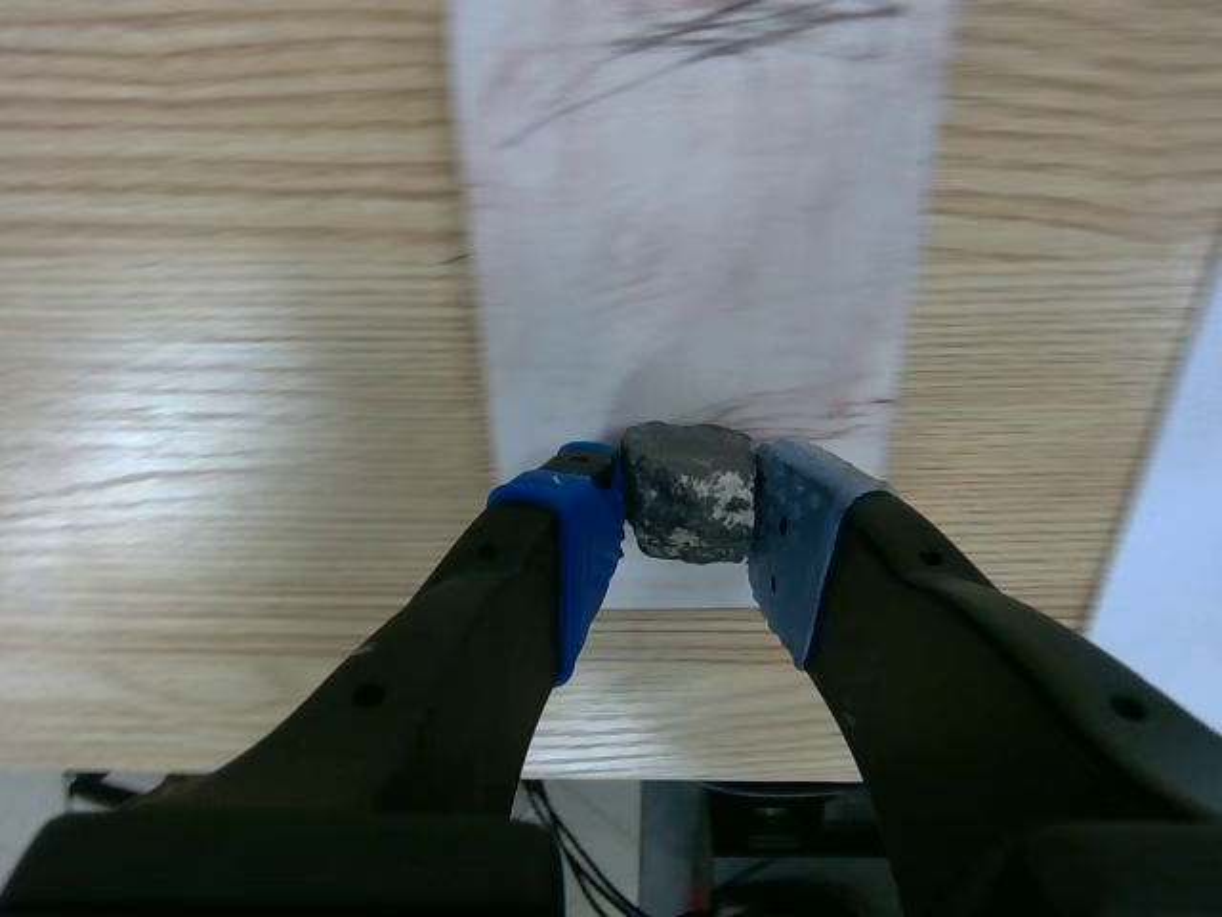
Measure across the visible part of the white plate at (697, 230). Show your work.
True size ≈ 6.2 cm
Edge pixels: (474, 238), (919, 238)
Size in the image = 919 − 474 = 445 px
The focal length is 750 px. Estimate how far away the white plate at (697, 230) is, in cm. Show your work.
Depth = focal length × true size / size in the image = 750 × 6.2 / 445 = 10.4 cm
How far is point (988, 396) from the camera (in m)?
0.125
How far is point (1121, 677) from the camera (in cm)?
7.8
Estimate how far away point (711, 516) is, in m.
0.130
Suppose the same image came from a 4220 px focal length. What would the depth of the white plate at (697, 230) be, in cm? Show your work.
Depth = focal length × true size / size in the image = 4220 × 6.2 / 445 = 58.8 cm
